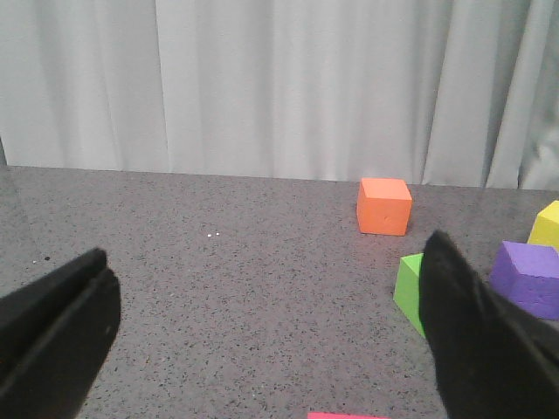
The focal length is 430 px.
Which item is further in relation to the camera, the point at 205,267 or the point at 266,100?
the point at 266,100

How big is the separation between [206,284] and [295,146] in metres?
0.314

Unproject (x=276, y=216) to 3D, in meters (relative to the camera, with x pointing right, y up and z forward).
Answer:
(-0.006, -0.040, 0.646)

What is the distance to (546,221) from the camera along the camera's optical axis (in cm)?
55.2

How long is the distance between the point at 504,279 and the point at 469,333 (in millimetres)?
460

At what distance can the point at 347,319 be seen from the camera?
468 millimetres

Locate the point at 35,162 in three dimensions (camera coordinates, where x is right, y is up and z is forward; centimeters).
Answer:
(-43.6, 4.9, 76.9)

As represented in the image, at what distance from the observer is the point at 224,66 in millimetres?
675

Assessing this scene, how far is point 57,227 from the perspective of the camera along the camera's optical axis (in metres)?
0.607

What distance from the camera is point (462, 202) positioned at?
70.2cm

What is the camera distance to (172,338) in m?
0.441

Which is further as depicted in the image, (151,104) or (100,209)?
(151,104)

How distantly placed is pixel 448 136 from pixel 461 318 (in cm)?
66.5

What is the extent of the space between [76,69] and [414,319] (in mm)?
616

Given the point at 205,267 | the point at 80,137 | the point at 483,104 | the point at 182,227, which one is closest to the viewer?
the point at 205,267

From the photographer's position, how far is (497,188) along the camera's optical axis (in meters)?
0.748

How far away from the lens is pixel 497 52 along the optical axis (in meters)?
0.639

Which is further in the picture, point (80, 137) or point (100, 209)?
point (80, 137)

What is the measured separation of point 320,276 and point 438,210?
0.849 feet

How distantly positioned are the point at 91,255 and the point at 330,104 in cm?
64.1

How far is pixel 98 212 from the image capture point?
2.112ft

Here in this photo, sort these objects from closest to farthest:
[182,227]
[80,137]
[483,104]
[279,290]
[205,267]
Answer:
[279,290]
[205,267]
[182,227]
[483,104]
[80,137]

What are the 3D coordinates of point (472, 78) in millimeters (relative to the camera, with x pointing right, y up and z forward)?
(288, 169, 649)
